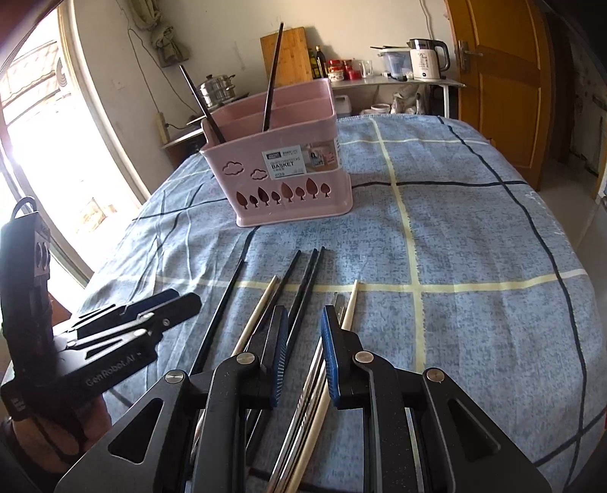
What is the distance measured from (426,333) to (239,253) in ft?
0.653

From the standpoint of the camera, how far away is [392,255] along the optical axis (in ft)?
0.642

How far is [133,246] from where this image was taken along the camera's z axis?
13.42 inches

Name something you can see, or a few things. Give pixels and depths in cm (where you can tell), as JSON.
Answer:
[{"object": "pink utensil basket", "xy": [284, 167], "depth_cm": 22.4}, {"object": "wooden door", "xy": [500, 76]}, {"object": "kettle", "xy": [425, 60]}]

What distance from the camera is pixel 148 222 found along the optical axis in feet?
1.265

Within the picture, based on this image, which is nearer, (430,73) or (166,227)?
(166,227)

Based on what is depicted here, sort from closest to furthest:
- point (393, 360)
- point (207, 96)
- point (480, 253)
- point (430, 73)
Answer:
point (393, 360) → point (480, 253) → point (430, 73) → point (207, 96)

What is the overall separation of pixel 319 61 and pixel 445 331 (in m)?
1.606

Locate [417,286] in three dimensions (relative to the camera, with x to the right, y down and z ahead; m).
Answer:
(0.092, 0.025, 0.169)

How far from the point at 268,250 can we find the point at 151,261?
19.1cm

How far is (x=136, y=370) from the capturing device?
0.087 meters

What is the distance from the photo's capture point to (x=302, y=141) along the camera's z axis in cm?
20.0

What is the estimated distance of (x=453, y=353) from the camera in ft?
0.412

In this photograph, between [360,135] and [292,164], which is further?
[360,135]

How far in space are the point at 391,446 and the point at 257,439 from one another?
0.126 metres

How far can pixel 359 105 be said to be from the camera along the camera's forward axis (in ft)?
4.304

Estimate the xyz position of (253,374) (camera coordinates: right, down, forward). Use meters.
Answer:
(-0.017, 0.041, 0.072)

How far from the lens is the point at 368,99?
127.7cm
